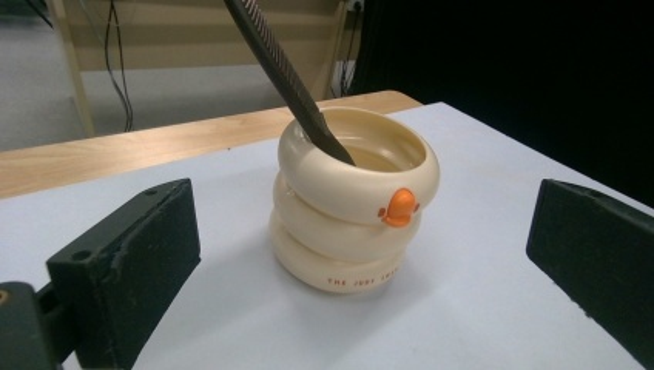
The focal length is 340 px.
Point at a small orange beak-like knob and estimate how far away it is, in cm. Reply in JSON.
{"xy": [398, 207], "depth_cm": 17.7}
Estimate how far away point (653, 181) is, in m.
0.909
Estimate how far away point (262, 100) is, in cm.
201.5
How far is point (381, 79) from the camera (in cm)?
147.5
